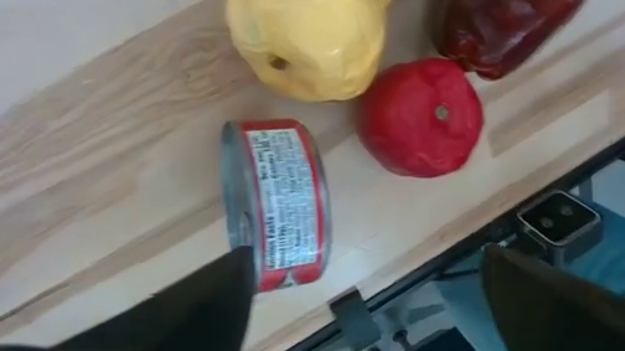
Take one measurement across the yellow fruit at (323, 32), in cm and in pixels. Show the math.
Actual size: about 6.3 cm
Edge pixels: (231, 32), (383, 32)
Apparent size = 383 - 231 = 152 px
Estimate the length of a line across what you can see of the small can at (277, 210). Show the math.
Actual size: about 7.2 cm
Edge pixels: (267, 121), (286, 285)
Apparent size = sqrt((286 - 267)^2 + (285 - 121)^2) = 165 px
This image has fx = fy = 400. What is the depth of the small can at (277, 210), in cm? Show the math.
Distance = focal length * actual size / apparent size = 400 * 7.2 / 165 = 17.5 cm
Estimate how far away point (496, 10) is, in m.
0.18
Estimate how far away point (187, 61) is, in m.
0.20
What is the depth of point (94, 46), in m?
0.18
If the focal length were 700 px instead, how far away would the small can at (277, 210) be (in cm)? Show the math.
Distance = focal length * actual size / apparent size = 700 * 7.2 / 165 = 30.5 cm
